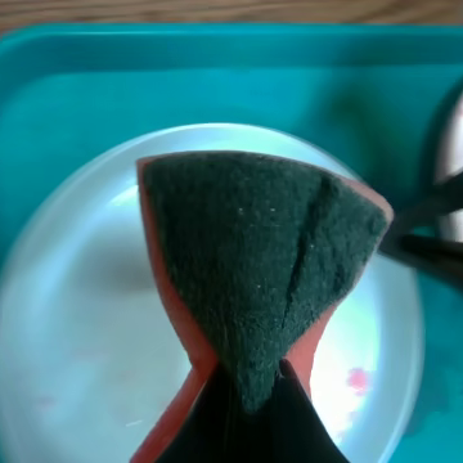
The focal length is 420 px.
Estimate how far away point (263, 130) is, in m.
0.20
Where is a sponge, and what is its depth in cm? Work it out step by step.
Location: (265, 226)
Opposite edges: (264, 156), (264, 401)
Size in pixels = 401 - 156 = 245 px
Physical size: about 4.9 cm
Distance from the camera = focal length * physical size / size in pixels = 420 * 4.9 / 245 = 8.4 cm
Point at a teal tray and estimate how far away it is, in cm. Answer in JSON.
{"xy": [67, 89], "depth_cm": 18.3}
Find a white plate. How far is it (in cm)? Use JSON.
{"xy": [88, 358], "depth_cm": 17.9}
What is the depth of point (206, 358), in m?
0.08
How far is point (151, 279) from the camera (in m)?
0.19
